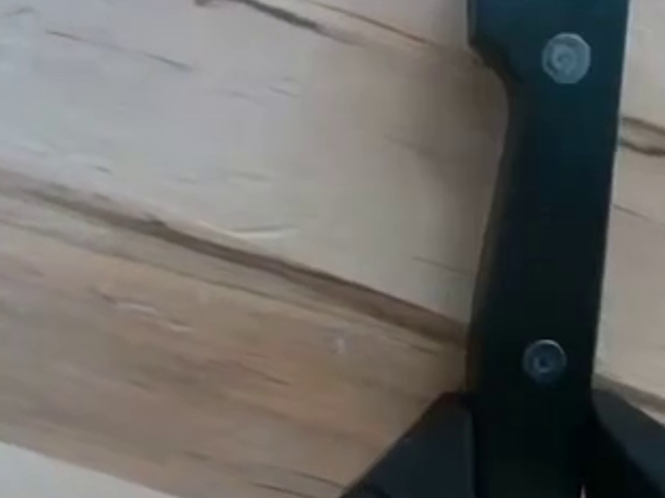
distance from camera to point [473, 345]: 9cm
point [473, 345] ↔ point [390, 9] distance: 4cm
measured depth of the knife handle located at [544, 253]: 8cm
point [390, 9] z-depth: 9cm
point [362, 334] to point [610, 266] straight line: 4cm
point [148, 78] range from camera: 10cm
